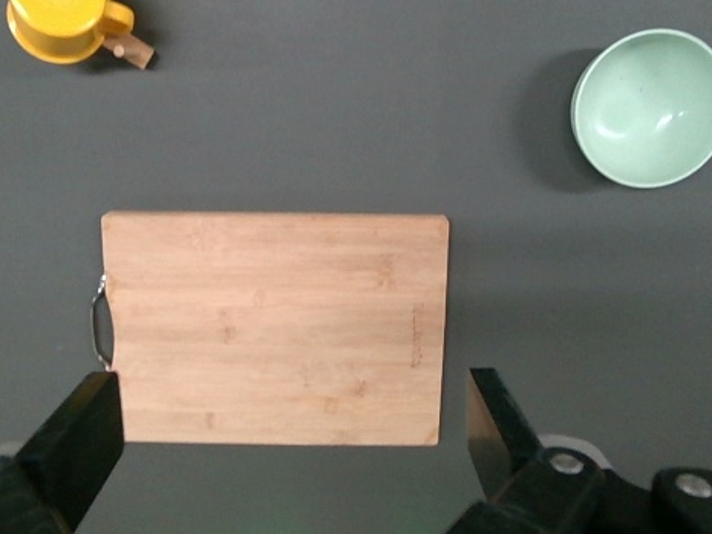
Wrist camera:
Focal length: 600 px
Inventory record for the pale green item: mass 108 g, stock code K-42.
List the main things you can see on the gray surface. Cutting board, green bowl, yellow cup, small wooden piece
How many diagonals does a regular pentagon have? Five diagonals
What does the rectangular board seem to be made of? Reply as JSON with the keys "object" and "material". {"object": "rectangular board", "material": "wood"}
The yellow cup at x=62, y=3: left or right of the hand? Left
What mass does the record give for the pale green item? The record gives its mass as 108 g.
In the wrist camera, up or down from the end effector centerline, how far is the yellow cup at x=62, y=3? 17.2 cm up
What is the lateral distance, with direction, from the gripper tips to the wooden cutting board at x=276, y=326? 4.7 cm left
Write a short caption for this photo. A robot gripper hovers over a gray surface with a few kitchen items on it.
